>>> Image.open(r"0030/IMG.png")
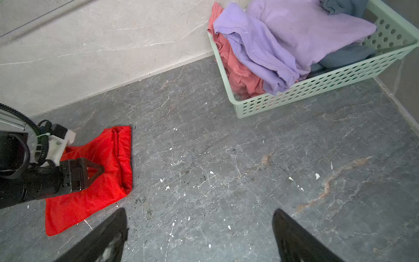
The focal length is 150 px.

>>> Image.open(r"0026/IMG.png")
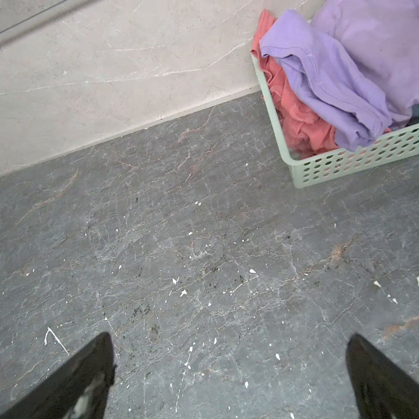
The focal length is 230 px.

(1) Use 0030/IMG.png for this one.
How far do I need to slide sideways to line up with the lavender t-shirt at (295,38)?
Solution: Roughly 20.1 centimeters right.
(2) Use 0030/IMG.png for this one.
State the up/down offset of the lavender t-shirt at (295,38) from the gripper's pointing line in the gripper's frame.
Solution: 11.1 centimeters up.
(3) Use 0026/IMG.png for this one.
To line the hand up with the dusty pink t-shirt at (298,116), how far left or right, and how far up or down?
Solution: Go 9.9 centimeters right and 4.9 centimeters up.
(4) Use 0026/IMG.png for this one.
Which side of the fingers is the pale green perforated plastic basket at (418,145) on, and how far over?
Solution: I'd say 25.9 centimeters right.
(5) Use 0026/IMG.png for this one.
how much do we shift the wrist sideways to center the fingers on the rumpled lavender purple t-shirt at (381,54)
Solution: Around 21.1 centimeters right.
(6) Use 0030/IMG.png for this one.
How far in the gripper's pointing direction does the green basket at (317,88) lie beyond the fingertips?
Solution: 25.4 centimeters or so.
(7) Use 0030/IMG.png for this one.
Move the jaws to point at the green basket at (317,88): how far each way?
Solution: I'd say 25.4 centimeters right and 2.3 centimeters up.
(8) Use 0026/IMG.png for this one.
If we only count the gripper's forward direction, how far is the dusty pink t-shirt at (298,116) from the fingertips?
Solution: That'd be 28.8 centimeters.
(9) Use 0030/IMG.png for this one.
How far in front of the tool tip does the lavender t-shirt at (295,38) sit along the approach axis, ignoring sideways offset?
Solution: Looks like 29.0 centimeters.
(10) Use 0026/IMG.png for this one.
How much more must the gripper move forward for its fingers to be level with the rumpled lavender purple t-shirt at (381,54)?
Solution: 31.3 centimeters from the fingertips.
